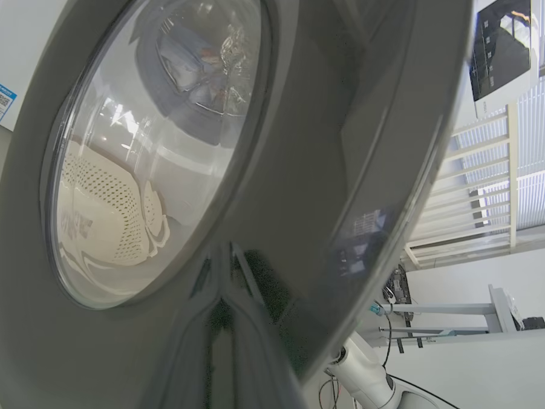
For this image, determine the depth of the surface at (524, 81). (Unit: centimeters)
50.0 centimeters.
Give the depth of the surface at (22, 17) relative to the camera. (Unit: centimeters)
33.0 centimeters.
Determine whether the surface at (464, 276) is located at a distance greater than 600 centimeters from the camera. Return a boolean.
False
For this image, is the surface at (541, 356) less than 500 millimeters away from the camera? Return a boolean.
False
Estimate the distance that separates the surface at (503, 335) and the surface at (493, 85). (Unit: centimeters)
127.0 centimeters.
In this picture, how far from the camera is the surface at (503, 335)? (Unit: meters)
1.332 meters.
